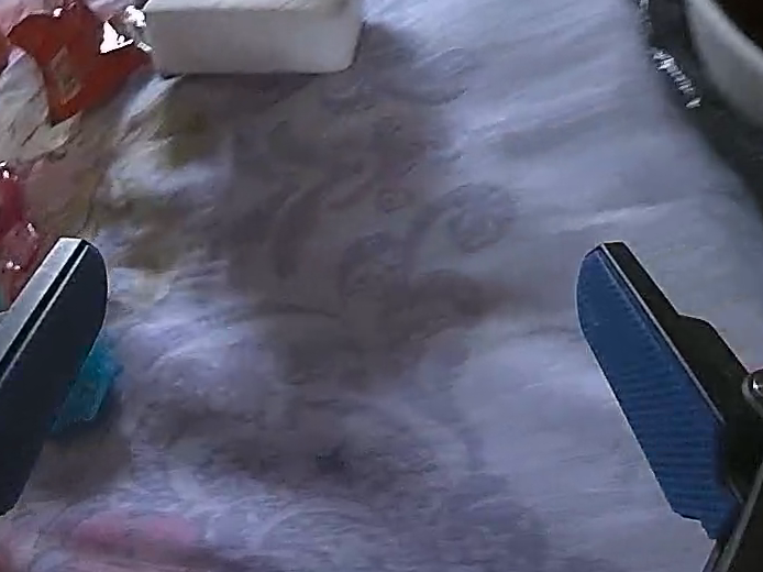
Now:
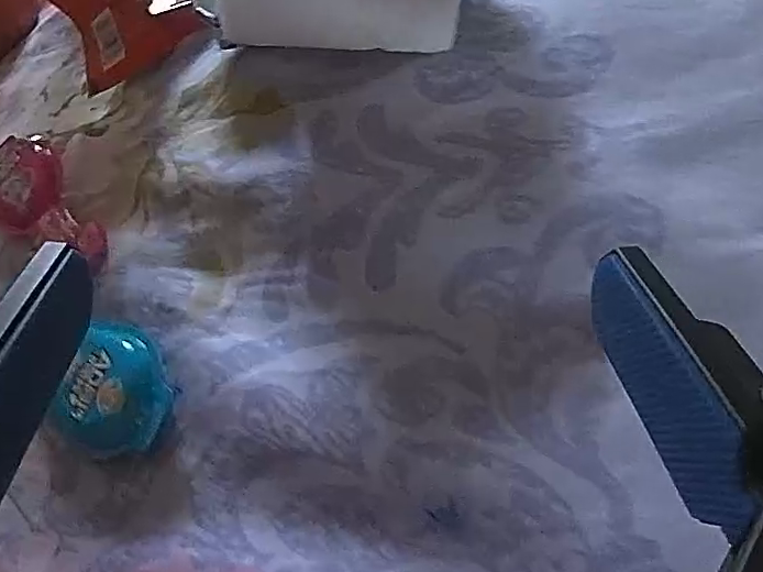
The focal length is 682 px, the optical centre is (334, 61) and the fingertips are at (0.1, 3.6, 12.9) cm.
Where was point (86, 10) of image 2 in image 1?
[46, 50]
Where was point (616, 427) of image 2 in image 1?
[472, 380]
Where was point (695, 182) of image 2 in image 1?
[545, 169]
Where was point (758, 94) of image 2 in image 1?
[609, 90]
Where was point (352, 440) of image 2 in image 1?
[257, 401]
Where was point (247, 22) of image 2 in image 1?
[175, 54]
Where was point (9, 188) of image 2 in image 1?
out of view
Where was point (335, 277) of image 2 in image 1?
[247, 267]
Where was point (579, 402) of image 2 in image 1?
[444, 361]
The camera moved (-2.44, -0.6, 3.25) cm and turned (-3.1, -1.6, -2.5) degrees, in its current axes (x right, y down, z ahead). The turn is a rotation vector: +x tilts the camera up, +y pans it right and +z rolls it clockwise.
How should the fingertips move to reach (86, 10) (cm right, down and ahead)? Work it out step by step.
Same point in image 1: (46, 50)
Lens distortion: too large to triangulate
Depth by eye ~ 31.1 cm
Right of the camera ~ -11.9 cm
Down from the camera ~ -2.5 cm
From the fingertips = (right, down, depth) - fingertips = (-11.9, -2.5, 31.1) - (0.1, 3.6, 12.9) = (-12.0, -6.1, 18.2) cm
Between the fingers? no
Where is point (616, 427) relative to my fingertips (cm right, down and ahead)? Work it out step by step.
Same point in image 1: (472, 380)
Lens distortion: too large to triangulate
Depth by eye ~ 11.6 cm
Right of the camera ~ 5.8 cm
Down from the camera ~ 7.5 cm
From the fingertips = (right, down, depth) - fingertips = (5.8, 7.5, 11.6) - (0.1, 3.6, 12.9) = (5.7, 3.9, -1.3) cm
Between the fingers? no
